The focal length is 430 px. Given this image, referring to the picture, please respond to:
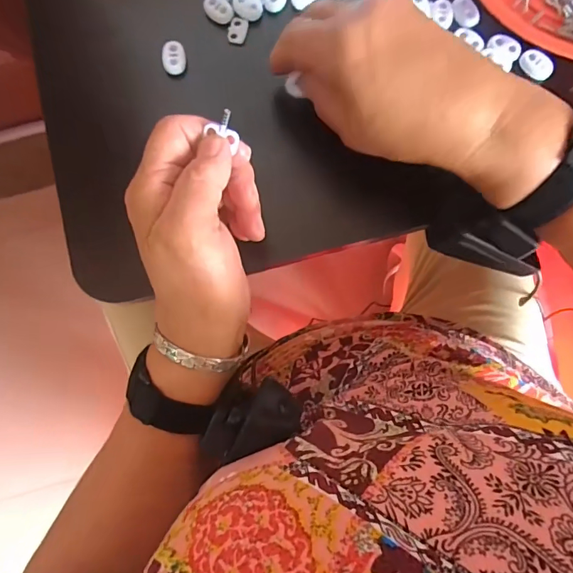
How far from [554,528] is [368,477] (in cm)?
7.0

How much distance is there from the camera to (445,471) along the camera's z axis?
0.594ft

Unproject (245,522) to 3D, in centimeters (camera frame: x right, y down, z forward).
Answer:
(-1.7, 9.7, 17.5)

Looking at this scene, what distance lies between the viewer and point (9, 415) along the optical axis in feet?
3.834

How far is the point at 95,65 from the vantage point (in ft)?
2.481

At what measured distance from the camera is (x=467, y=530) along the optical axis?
159mm

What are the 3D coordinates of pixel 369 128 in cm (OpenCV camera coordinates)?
(4.4, -8.3, 22.7)

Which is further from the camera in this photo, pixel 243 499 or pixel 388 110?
pixel 388 110

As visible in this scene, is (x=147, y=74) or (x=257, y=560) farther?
(x=147, y=74)

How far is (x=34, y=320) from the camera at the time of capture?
118.8 cm

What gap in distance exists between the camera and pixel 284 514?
17.4 centimetres

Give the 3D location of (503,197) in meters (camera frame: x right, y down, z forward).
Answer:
(0.117, -0.048, 0.228)

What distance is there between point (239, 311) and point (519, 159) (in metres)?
0.162

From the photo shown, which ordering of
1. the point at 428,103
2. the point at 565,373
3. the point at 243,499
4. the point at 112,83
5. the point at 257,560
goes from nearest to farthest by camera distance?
the point at 257,560, the point at 243,499, the point at 428,103, the point at 565,373, the point at 112,83

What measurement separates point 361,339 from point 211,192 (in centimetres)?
19.2

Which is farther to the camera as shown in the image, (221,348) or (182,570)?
(221,348)

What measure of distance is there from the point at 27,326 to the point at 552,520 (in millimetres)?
1304

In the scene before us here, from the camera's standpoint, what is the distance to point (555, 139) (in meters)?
0.207

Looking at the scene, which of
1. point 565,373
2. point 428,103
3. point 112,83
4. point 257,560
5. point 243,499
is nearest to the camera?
point 257,560

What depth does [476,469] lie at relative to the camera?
7.04 inches

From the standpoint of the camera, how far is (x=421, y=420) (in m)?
0.230

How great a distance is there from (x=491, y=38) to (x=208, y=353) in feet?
0.924

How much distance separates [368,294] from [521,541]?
2.963ft
